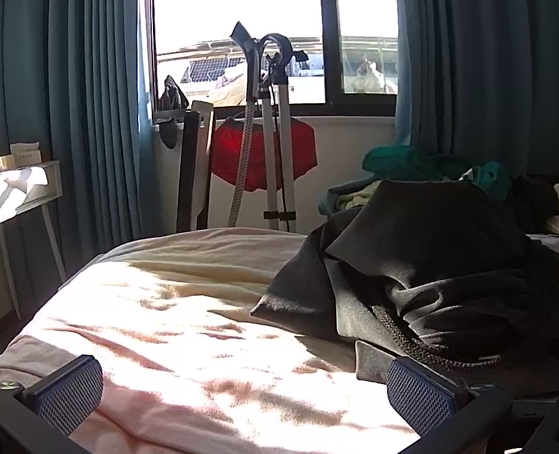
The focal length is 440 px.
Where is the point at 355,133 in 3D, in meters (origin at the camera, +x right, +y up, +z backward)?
(0.345, 0.421, -1.944)

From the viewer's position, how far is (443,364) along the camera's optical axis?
364 mm

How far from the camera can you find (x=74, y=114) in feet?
6.042

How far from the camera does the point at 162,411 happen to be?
35.6 cm

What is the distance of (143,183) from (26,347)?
59.64 inches

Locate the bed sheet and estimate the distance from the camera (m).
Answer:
[194, 333], 0.508 m

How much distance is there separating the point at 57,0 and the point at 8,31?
0.983ft

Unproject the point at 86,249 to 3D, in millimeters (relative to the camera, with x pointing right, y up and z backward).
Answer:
(-903, -100, -1944)

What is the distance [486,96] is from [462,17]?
366 mm

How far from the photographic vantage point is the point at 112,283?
2.080ft

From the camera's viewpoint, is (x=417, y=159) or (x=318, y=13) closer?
(x=417, y=159)

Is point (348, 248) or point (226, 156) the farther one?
point (226, 156)

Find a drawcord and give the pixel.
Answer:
[420,352]

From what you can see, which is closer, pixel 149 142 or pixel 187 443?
pixel 187 443

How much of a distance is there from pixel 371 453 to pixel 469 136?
1.778m

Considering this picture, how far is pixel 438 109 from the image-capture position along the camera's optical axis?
5.918ft

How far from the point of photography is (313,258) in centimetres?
57.6

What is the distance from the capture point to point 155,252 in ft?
2.422

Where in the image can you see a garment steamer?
[271,138]

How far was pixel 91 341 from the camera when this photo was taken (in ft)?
1.577
